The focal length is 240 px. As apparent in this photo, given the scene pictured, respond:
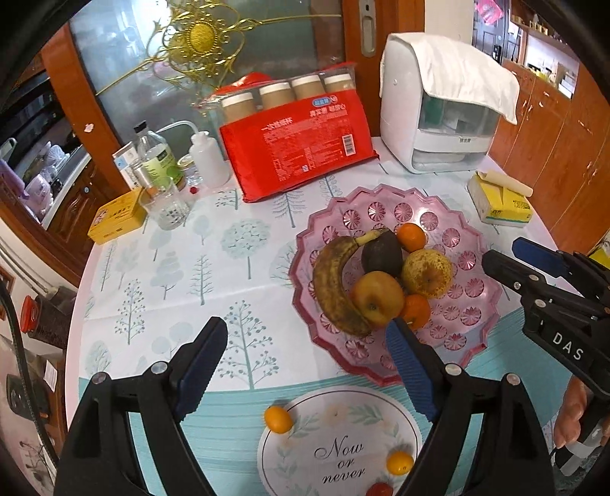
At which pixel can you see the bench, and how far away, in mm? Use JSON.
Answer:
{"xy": [236, 275], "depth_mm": 352}

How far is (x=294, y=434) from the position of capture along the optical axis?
22.6 centimetres

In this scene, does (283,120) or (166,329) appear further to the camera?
(283,120)

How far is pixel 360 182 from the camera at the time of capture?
0.435 metres

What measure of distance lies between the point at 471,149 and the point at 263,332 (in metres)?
0.526

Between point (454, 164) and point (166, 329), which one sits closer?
point (166, 329)

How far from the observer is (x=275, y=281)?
340 millimetres

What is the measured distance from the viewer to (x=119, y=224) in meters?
0.422

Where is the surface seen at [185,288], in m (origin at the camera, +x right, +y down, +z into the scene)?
(-0.194, 0.049, 0.350)

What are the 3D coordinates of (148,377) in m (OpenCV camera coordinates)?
(-0.056, 0.043, 0.062)

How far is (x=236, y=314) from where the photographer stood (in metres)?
0.319

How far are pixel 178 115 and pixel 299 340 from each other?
560 millimetres

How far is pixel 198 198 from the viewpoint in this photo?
46.7 cm

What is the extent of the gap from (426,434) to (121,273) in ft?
1.953

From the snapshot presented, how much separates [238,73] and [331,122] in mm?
251

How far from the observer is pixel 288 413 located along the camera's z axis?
0.227m

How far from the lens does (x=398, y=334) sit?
3.84 inches

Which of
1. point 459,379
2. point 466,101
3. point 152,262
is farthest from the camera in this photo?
point 152,262
